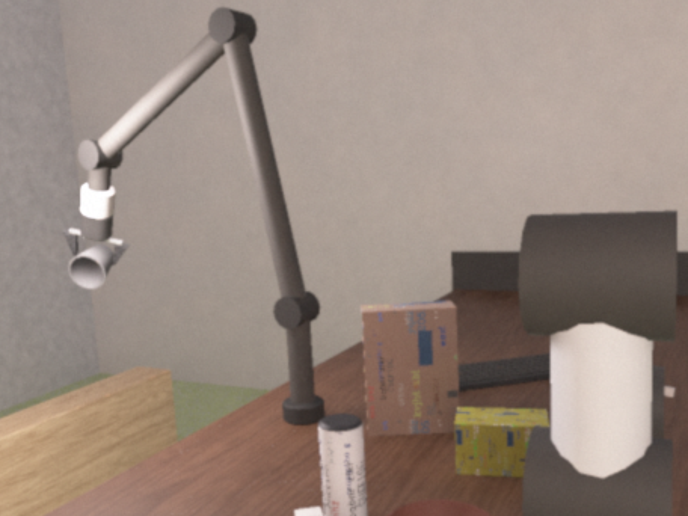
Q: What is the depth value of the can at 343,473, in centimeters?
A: approximately 81.6 cm
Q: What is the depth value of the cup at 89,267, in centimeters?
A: approximately 147.9 cm
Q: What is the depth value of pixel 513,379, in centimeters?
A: approximately 136.4 cm
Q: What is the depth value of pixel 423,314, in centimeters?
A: approximately 110.9 cm
